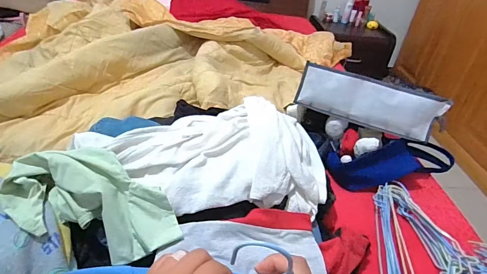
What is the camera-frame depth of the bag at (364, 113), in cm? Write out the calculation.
Opposite edges: (293, 105), (451, 104)
Actual size across the view ≈ 41.2 cm
Apparent size = √((451 − 293)² + (105 − 104)²) = 158 px
Focal length ≈ 330 px
Distance = focal length × actual size / apparent size = 330 × 41.2 / 158 = 86.1 cm
